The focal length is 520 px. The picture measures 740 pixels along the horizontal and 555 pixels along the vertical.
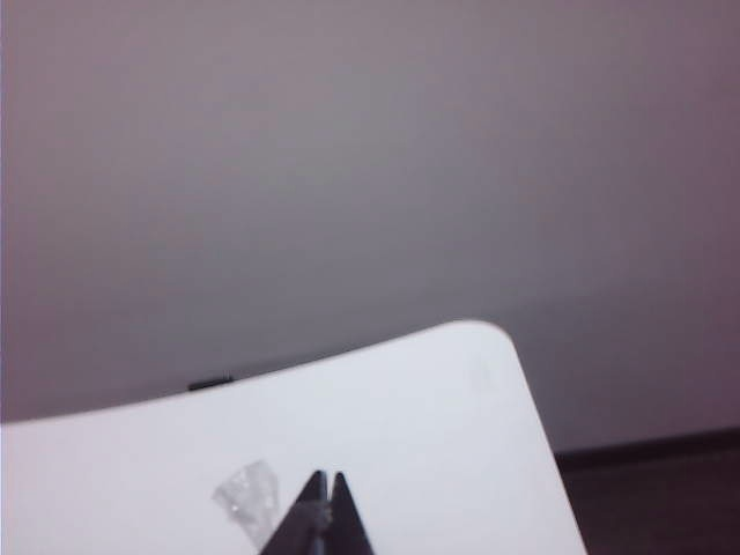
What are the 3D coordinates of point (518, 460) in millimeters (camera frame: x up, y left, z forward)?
(-134, -103, 384)

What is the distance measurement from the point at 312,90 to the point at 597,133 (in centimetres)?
39.5

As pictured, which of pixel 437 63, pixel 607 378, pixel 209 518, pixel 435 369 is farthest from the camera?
pixel 607 378

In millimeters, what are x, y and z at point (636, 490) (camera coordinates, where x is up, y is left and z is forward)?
(-460, -555, 1129)

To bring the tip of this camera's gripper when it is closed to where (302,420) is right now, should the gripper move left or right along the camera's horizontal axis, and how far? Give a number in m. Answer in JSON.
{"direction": "left", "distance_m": 0.057}

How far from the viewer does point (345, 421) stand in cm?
45.6

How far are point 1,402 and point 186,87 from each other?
792 mm

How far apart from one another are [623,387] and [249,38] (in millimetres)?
897

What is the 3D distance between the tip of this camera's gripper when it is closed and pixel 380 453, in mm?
339

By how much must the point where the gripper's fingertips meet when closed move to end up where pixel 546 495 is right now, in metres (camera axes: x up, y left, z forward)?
(-0.111, -0.123, 0.261)

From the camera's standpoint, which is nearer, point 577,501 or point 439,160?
point 439,160

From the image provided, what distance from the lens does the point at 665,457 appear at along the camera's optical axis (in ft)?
3.817

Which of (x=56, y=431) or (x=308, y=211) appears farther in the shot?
(x=308, y=211)

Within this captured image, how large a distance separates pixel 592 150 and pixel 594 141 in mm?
13

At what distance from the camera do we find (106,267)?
0.865m

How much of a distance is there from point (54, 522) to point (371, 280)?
0.543 metres

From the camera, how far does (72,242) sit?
840 millimetres

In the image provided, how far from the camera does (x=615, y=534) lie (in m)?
1.069

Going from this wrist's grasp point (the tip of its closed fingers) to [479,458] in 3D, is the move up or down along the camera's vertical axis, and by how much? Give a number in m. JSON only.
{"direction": "down", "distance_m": 0.099}

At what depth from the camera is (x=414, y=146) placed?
2.435 feet

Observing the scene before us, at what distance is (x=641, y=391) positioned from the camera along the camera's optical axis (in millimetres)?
1031

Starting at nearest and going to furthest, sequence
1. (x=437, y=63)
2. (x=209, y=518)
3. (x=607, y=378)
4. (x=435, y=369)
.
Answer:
1. (x=209, y=518)
2. (x=435, y=369)
3. (x=437, y=63)
4. (x=607, y=378)

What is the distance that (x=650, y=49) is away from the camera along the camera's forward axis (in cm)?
66.9

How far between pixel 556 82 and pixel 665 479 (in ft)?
2.959

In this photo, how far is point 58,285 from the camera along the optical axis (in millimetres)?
886

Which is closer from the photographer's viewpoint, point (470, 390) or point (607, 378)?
point (470, 390)

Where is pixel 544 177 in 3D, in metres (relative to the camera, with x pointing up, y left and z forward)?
(0.143, -0.244, 0.768)
